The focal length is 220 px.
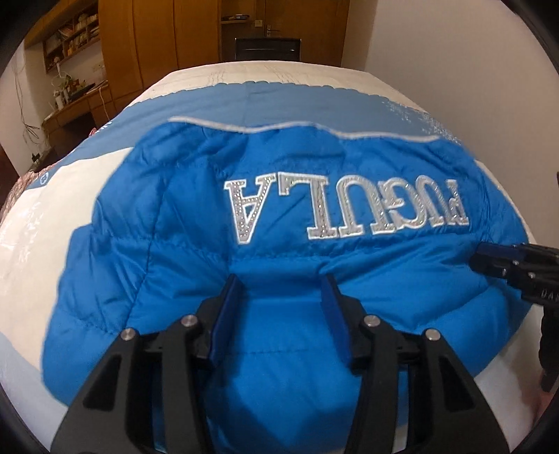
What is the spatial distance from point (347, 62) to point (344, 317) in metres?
2.611

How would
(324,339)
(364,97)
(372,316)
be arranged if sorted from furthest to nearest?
(364,97) → (324,339) → (372,316)

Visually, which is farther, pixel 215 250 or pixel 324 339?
pixel 215 250

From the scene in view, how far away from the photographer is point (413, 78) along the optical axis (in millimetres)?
970

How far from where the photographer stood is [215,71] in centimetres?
58.2

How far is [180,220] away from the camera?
0.127 metres

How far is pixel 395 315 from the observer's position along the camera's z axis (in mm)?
110

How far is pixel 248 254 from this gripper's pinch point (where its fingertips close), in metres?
0.028

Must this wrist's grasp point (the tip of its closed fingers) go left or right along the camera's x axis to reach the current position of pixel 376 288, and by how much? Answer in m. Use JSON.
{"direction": "right", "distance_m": 0.061}

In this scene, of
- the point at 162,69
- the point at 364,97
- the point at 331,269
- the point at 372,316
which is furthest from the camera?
the point at 162,69

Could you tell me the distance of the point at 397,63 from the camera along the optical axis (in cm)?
105.2

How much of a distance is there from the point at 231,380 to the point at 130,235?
0.107 meters

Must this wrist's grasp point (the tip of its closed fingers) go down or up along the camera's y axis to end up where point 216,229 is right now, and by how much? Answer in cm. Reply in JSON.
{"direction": "up", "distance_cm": 3.5}

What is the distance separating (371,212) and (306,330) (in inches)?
3.57

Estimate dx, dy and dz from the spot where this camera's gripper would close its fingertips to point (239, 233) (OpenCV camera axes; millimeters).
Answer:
(-26, -33, 4)

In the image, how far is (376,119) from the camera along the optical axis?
1.168 feet

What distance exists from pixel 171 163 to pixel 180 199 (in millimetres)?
36

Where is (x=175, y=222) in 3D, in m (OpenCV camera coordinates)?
(-0.067, -0.005, 0.126)

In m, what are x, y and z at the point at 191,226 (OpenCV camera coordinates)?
(-0.056, -0.002, 0.128)

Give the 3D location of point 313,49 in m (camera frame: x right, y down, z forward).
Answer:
(0.365, -1.999, 1.726)

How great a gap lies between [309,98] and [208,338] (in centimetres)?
46.3

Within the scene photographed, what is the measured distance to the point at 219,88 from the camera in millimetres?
433

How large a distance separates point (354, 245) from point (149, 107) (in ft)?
1.720

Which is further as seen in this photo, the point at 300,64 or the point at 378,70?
the point at 378,70

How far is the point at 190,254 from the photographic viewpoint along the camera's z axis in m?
0.122

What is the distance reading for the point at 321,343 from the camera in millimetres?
104
